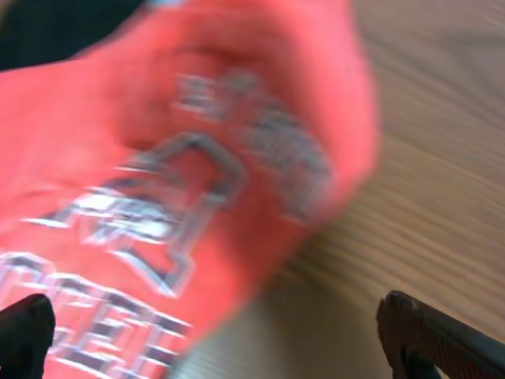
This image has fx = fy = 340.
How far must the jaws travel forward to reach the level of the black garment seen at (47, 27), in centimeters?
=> 22.2 centimeters
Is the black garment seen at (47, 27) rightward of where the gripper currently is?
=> nope
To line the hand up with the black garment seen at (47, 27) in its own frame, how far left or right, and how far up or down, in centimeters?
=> left: 13.2 centimeters, up: 7.0 centimeters
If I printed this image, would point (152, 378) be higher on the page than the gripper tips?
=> nope
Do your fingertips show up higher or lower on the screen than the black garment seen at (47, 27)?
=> lower
